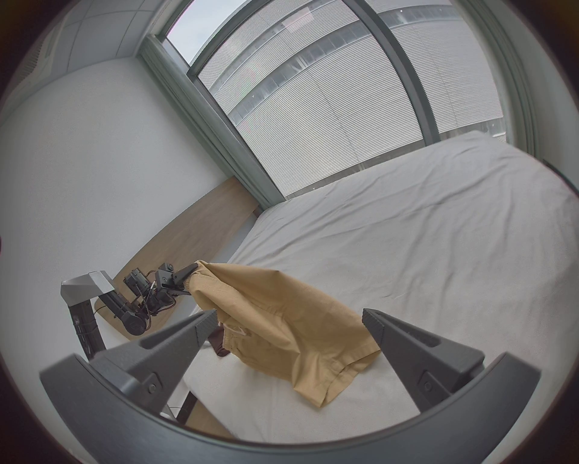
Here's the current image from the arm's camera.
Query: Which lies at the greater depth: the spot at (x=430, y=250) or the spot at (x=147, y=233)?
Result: The spot at (x=147, y=233).
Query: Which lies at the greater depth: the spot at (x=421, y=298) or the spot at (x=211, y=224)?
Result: The spot at (x=211, y=224).
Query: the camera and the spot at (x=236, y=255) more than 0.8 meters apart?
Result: Yes.
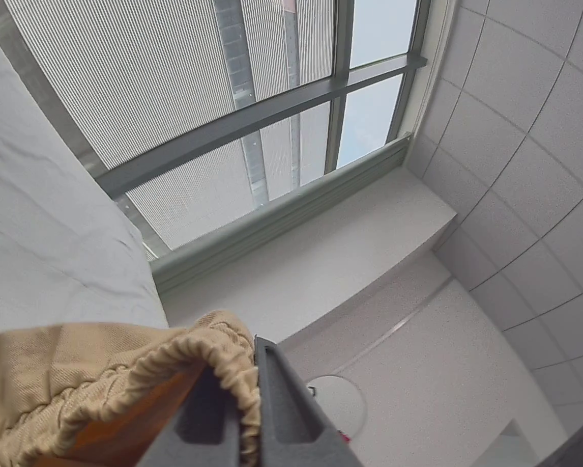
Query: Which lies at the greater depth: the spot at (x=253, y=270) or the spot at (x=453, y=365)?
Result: The spot at (x=453, y=365).
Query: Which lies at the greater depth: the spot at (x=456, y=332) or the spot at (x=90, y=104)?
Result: The spot at (x=456, y=332).
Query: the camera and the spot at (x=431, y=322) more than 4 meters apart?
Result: No.
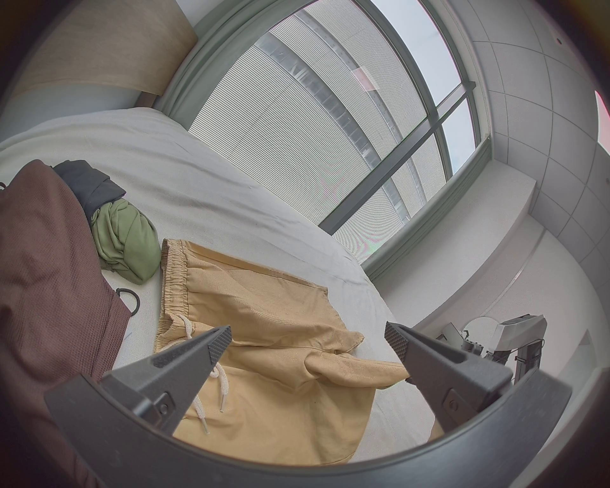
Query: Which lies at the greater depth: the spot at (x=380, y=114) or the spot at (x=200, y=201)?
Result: The spot at (x=380, y=114).
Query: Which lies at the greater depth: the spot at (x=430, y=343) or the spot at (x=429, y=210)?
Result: The spot at (x=429, y=210).
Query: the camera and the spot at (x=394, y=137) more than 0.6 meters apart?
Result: Yes.
